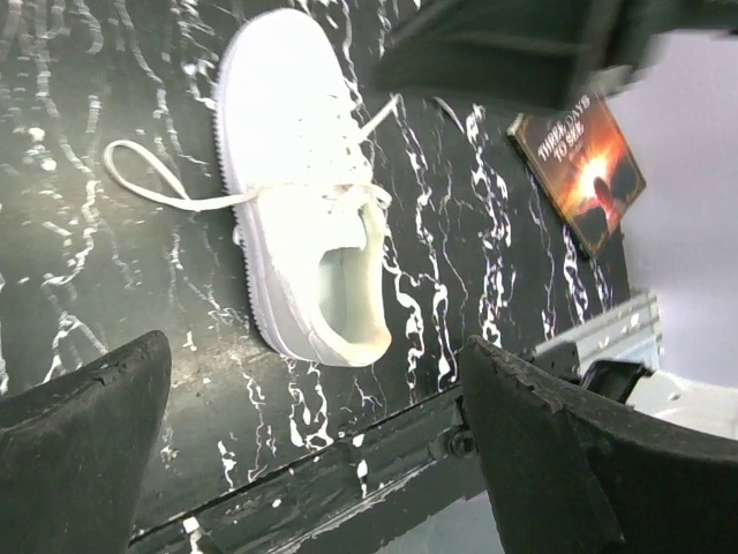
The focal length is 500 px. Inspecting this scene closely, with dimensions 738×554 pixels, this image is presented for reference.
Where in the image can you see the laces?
[349, 191]

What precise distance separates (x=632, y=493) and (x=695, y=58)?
71.5 centimetres

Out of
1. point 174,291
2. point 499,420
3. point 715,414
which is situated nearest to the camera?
point 499,420

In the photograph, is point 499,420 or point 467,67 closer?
point 499,420

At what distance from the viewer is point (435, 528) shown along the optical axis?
0.530m

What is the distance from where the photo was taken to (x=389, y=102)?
1.617 ft

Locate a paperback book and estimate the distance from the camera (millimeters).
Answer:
(580, 162), 643 millimeters

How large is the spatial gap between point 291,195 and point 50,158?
6.73 inches

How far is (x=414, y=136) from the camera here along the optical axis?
20.11 inches

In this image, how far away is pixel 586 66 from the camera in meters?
0.175

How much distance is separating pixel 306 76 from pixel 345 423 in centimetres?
30.3

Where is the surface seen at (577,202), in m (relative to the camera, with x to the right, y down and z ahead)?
(0.256, -0.092, 0.642)

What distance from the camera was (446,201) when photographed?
535 millimetres

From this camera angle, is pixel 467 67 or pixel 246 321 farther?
pixel 246 321

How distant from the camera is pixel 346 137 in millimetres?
367

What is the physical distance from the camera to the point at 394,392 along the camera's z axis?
49.8cm

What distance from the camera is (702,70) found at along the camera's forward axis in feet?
2.043

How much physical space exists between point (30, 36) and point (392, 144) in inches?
12.25

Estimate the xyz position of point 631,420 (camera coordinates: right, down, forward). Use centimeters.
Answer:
(4.4, 2.4, 8.8)
